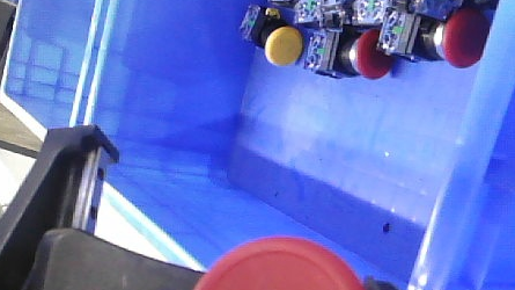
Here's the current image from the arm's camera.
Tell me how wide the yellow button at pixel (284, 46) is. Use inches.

About 1.4 inches.

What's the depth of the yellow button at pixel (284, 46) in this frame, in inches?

About 21.1 inches.

